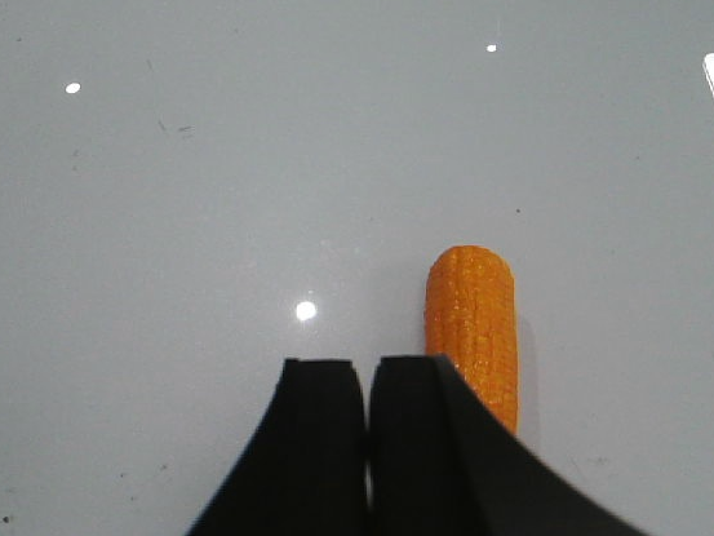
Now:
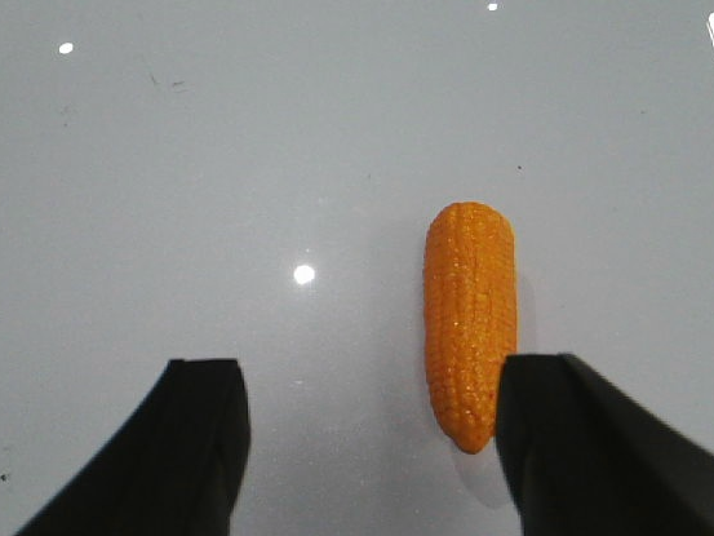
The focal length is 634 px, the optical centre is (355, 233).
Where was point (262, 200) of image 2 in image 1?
[266, 242]
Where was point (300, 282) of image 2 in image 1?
[302, 322]
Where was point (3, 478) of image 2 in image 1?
[5, 520]
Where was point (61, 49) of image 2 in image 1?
[68, 89]
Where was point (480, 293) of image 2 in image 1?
[481, 336]
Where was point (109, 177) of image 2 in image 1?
[115, 219]
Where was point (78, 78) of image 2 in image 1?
[87, 122]
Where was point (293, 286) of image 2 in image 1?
[296, 326]
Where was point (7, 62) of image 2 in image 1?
[18, 107]
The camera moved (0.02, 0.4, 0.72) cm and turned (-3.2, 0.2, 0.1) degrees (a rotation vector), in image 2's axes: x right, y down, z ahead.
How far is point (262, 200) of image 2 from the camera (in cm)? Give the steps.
In image 1: (266, 242)
Lens distortion: small
Corrected for the turn = (266, 242) rotated by (3.2, -0.2, -0.1) degrees = (264, 207)
Parallax in y = 207 - 200 = 7 px, too small to triangulate
Depth by eye ≈ 43.0 cm
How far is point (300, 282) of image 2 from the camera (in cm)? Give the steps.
In image 1: (302, 322)
Lens distortion: small
Corrected for the turn = (302, 322) rotated by (3.2, -0.2, -0.1) degrees = (300, 286)
Parallax in y = 286 - 282 = 4 px, too small to triangulate
Depth by eye ≈ 39.0 cm
